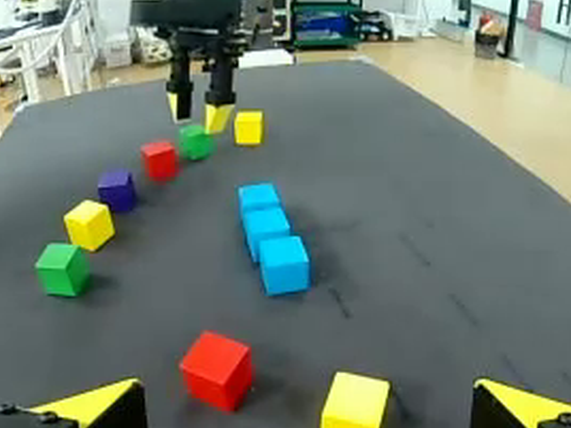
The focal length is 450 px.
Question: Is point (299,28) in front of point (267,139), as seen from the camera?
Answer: nope

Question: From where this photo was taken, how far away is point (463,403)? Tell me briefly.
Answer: Estimated at 0.239 m.

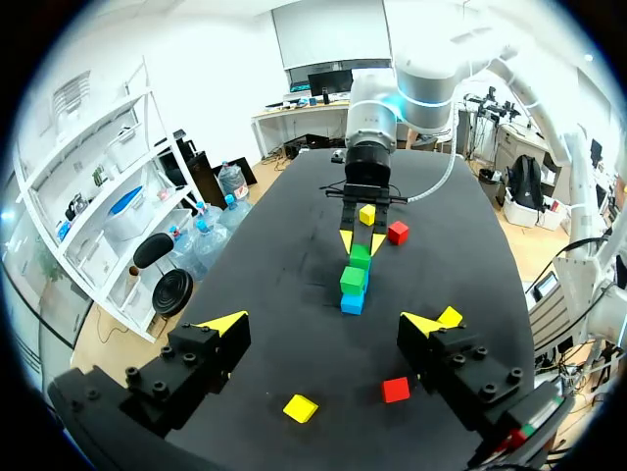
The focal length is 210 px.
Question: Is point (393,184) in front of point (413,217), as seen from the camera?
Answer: nope

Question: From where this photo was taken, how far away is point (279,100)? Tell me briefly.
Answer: Estimated at 2.797 m.

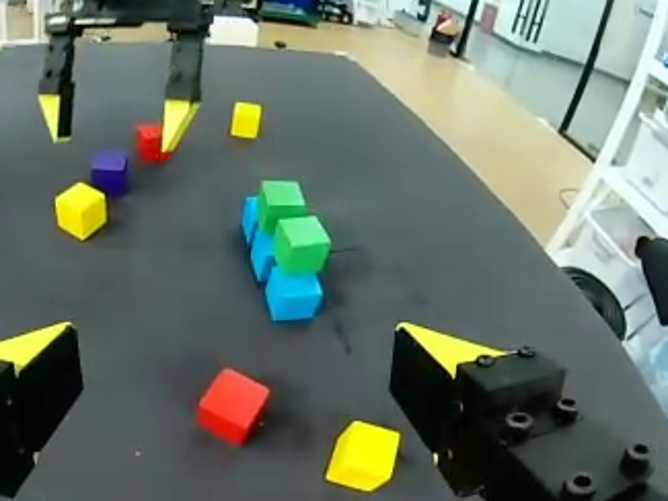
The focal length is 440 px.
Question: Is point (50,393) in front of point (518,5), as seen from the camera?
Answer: yep

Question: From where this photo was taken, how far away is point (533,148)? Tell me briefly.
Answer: Estimated at 2.807 m.

